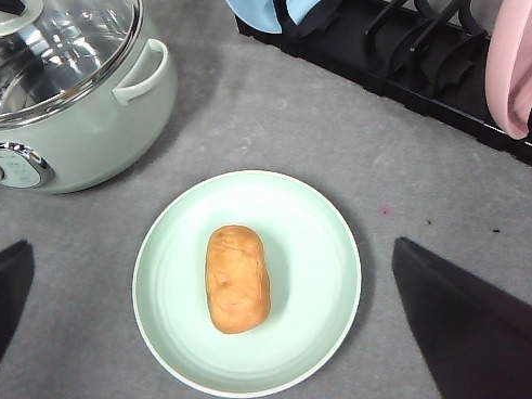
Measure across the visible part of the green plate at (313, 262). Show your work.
Actual span ≈ 19.7 cm
Edges: (164, 366), (328, 202)
Span in the image = √((328 − 164)² + (366 − 202)²) = 232 px
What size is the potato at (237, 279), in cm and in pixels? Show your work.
Actual span ≈ 8.5 cm
Edges: (234, 225), (240, 331)
Span in the image = √((240 − 234)² + (331 − 225)²) = 106 px
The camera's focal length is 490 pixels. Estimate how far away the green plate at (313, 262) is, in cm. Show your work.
Depth = focal length × actual span / span in the image = 490 × 19.7 / 232 = 41.6 cm
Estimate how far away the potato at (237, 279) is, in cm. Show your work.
Depth = focal length × actual span / span in the image = 490 × 8.5 / 106 = 39.3 cm
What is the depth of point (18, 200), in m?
0.57
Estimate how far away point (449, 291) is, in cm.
9.0
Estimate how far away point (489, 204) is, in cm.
43.4
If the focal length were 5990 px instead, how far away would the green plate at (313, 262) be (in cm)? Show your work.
Depth = focal length × actual span / span in the image = 5990 × 19.7 / 232 = 508.6 cm
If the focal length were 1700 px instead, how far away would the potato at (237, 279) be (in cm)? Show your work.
Depth = focal length × actual span / span in the image = 1700 × 8.5 / 106 = 136.3 cm
